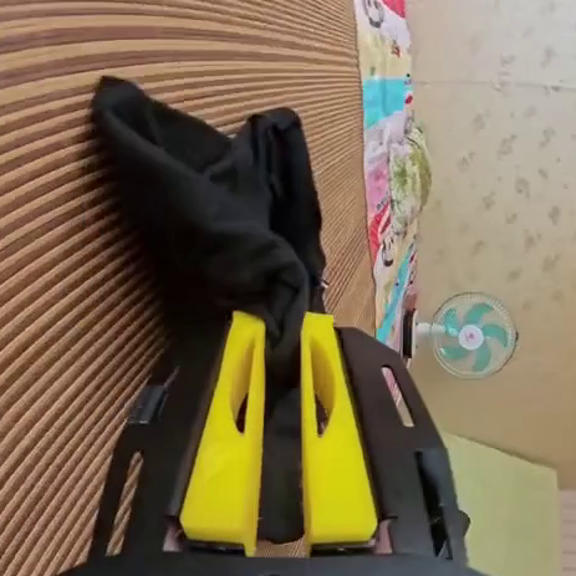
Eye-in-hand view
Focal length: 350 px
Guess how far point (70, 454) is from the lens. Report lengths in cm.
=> About 15.2 cm from the camera.
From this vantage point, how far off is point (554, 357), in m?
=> It's 1.459 m away.
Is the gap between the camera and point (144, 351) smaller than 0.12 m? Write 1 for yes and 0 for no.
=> 0
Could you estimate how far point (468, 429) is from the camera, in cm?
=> About 195.3 cm.
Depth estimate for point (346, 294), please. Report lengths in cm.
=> 61.2 cm or so.
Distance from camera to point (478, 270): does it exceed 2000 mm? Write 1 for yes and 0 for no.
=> 0
